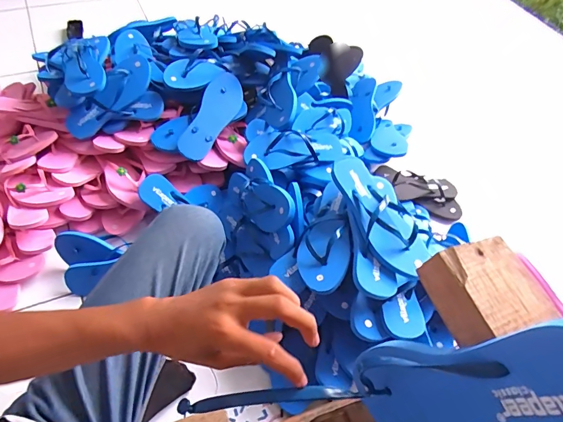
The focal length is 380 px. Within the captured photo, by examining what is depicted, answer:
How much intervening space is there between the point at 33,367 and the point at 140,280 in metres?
0.15

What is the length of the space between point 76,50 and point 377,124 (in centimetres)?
80.2

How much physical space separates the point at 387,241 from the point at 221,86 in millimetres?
528

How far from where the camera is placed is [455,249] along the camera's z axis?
0.945 feet

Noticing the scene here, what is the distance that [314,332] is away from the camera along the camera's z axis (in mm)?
321

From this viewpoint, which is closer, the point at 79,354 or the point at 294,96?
the point at 79,354

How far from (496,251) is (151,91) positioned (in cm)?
77.8

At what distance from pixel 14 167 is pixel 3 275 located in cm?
23.5

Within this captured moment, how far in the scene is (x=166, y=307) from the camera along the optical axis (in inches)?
13.77

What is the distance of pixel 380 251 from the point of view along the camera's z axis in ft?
2.10

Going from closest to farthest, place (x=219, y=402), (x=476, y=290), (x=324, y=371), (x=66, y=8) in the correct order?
(x=476, y=290)
(x=219, y=402)
(x=324, y=371)
(x=66, y=8)

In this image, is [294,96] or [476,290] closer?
[476,290]

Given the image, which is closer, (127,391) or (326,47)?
(127,391)

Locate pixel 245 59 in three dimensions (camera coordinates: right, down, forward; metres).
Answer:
(-0.088, -0.370, 0.927)

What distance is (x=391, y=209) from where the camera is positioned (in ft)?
2.20

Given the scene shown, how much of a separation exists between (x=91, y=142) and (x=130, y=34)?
0.949ft

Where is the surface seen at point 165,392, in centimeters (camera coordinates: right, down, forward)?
(-20.8, 32.5, 66.4)

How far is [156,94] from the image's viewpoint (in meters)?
0.86

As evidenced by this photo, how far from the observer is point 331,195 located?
0.75 metres

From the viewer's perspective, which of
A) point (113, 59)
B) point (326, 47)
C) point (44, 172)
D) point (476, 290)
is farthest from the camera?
point (326, 47)

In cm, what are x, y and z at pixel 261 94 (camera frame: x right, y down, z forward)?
(-5.0, -28.4, 93.1)

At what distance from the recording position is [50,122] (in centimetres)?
86.3

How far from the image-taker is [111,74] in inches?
31.94
